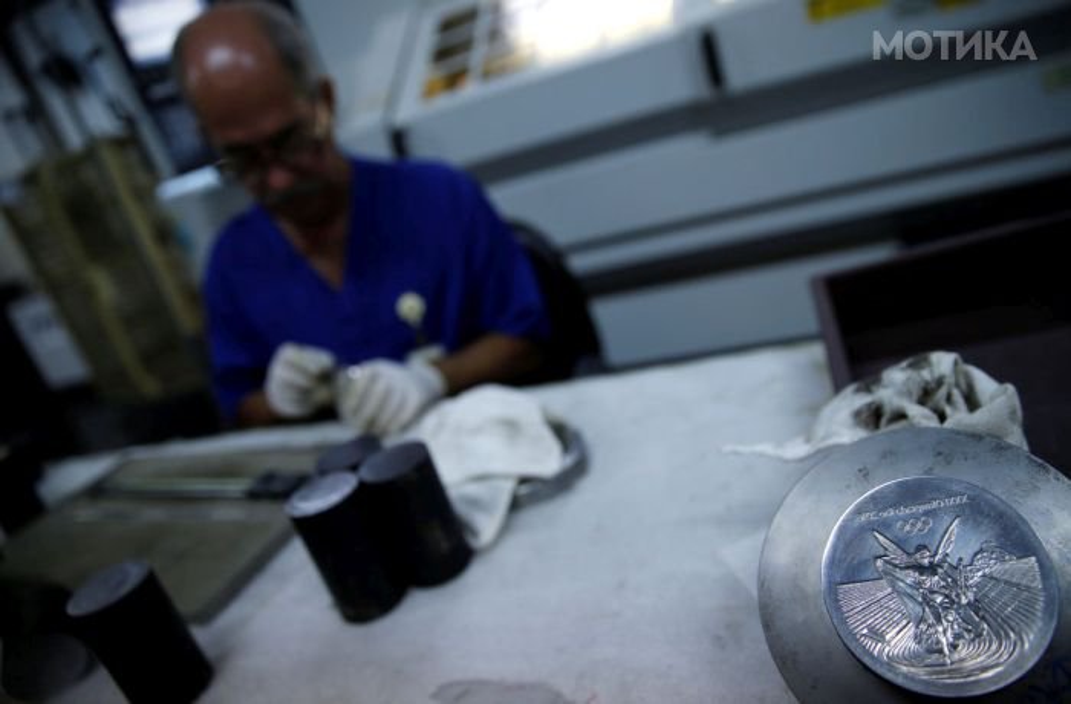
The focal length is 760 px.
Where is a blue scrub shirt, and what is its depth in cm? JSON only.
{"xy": [381, 267], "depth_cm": 110.2}
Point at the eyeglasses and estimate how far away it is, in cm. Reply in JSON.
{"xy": [274, 149], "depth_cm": 97.7}
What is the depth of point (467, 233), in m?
1.125
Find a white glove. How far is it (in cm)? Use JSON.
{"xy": [386, 394], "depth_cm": 91.9}
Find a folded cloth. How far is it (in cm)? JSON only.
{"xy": [909, 404], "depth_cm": 57.6}
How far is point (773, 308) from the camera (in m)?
1.323
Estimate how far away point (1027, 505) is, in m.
0.481
